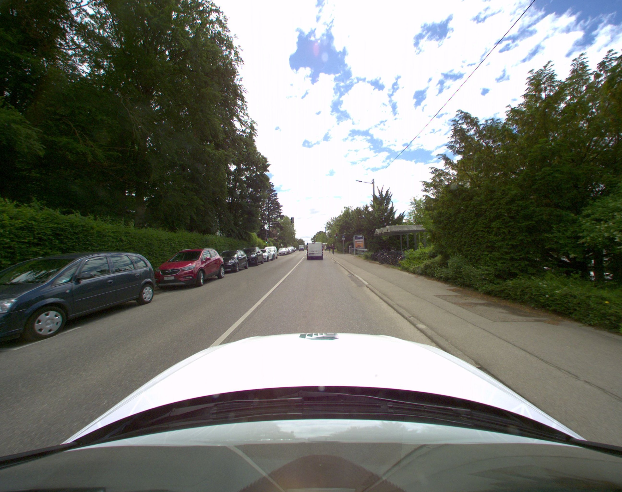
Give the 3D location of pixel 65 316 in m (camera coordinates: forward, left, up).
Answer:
(4.67, 5.01, -1.42)

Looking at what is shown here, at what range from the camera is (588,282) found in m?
4.87

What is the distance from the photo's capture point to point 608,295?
4.11 m

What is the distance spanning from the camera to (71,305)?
191 inches

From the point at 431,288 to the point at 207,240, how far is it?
17.5 meters

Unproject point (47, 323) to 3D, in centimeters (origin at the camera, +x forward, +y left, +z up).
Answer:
(435, 502, -146)

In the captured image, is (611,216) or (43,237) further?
(43,237)

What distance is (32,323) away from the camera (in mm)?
4131

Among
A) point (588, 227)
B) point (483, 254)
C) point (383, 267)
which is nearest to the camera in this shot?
point (588, 227)

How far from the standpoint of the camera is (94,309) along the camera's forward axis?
5293 mm

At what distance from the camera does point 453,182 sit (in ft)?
25.9

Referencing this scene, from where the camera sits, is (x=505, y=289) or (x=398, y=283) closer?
(x=505, y=289)

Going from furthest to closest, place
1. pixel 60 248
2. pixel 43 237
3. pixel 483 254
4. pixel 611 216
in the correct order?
pixel 60 248
pixel 43 237
pixel 483 254
pixel 611 216

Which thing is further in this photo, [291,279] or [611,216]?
[291,279]

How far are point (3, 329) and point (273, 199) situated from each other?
77647 mm

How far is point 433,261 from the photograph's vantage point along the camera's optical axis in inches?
391

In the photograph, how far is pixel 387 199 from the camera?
77.1ft

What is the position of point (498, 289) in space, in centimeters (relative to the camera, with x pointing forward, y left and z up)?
(625, -491, -119)

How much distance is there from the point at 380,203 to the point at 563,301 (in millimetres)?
19182

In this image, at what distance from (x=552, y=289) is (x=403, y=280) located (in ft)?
16.2

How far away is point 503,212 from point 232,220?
24.0 m

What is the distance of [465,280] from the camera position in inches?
301

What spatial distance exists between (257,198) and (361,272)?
2238cm
